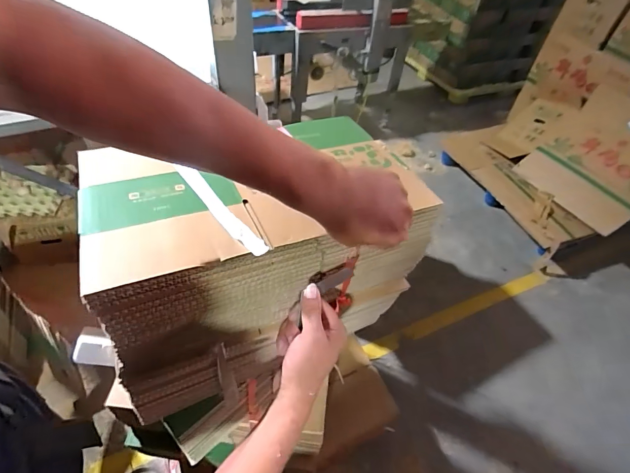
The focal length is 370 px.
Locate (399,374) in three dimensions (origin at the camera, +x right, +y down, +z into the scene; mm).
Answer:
(327, 534, 1428)

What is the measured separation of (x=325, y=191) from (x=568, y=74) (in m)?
2.365

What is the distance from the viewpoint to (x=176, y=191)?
471mm

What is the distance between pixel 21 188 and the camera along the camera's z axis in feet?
4.688

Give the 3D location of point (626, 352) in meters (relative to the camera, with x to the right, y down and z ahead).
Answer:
(1.301, 0.486, 1.539)

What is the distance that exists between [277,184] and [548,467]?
1445 mm

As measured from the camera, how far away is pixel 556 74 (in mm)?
2095

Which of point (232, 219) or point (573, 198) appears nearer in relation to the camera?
point (232, 219)

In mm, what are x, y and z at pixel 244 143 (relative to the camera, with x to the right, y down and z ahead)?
(-57, -75, 295)

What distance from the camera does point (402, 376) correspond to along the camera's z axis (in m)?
1.419

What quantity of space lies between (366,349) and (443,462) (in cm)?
45.0

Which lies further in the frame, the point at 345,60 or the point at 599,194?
the point at 345,60

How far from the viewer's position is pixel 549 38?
2.132m

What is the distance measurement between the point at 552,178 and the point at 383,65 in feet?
4.247

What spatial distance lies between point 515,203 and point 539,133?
1.516 ft

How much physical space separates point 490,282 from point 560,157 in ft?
2.622

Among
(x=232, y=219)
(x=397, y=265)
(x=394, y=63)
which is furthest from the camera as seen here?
(x=394, y=63)

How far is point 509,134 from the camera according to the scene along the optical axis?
2.107 metres

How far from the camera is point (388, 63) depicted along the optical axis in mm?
2524

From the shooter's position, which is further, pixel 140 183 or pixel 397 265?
pixel 397 265

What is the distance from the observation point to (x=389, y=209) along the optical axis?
0.359 metres

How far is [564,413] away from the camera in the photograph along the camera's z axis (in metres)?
1.300

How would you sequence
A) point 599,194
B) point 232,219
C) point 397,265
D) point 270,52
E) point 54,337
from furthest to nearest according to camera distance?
point 270,52 > point 599,194 > point 54,337 > point 397,265 > point 232,219
